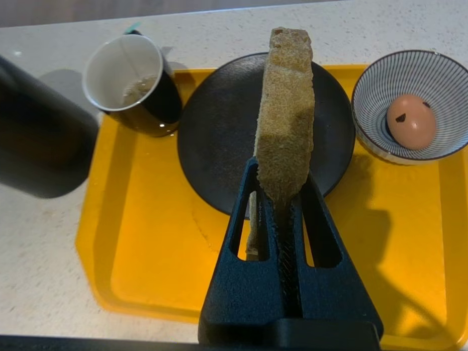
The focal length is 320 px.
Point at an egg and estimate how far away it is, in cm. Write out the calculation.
Location: (410, 116)
Opposite edges: (401, 95), (421, 148)
Span in the image = sqrt((421 - 401)^2 + (148 - 95)^2) = 57 px
Real span ≈ 5.8 cm
Depth = focal length * real span / span in the image = 320 * 5.8 / 57 = 32.6 cm
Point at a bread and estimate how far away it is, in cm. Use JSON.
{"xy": [279, 172], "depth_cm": 10.0}
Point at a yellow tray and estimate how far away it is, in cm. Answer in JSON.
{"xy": [415, 211], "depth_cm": 33.8}
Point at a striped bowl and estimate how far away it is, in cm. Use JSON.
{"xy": [419, 73], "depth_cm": 32.8}
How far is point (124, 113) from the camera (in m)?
0.326
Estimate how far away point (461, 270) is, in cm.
30.2
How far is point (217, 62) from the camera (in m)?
0.429
